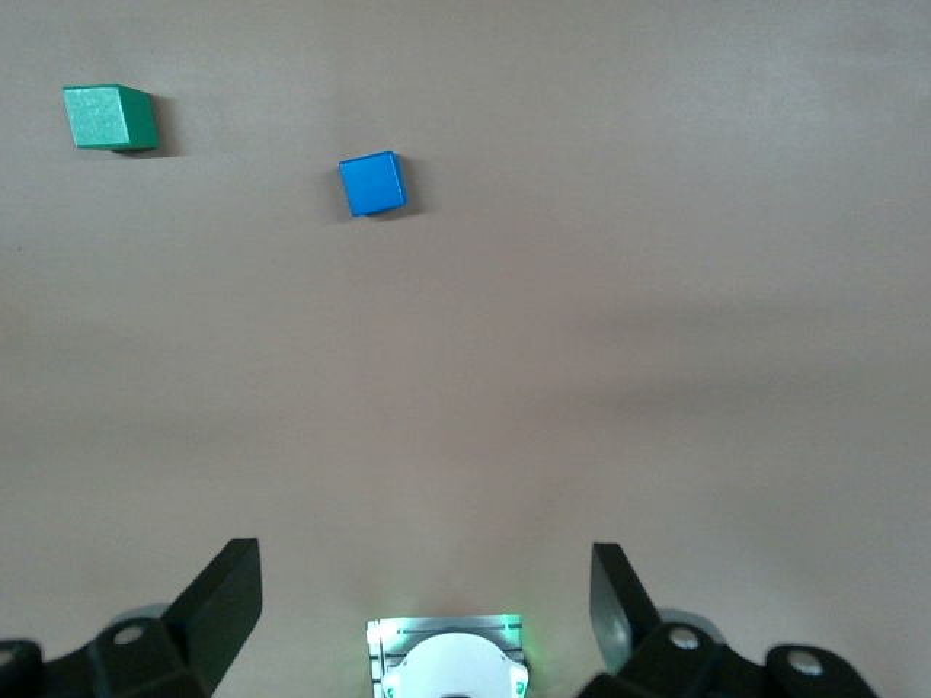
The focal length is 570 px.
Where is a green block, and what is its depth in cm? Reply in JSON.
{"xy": [109, 118], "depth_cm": 48.1}
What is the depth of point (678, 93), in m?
0.538
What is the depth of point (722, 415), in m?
0.637
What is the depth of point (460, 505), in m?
0.659
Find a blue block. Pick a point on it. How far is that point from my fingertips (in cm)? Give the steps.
Where the fingertips would meet: pixel (431, 556), depth ≈ 16.4 cm
Blue block: pixel (373, 185), depth ≈ 50.9 cm
Forward = object depth − fingertip depth = 50.9 − 16.4 = 34.5 cm
Right of the fingertips ≈ -7.6 cm
Down from the fingertips ≈ -21.0 cm
Straight-line distance = √(forward² + right² + down²) = √(34.5² + (-7.6)² + (-21.0)²) = 41.1 cm
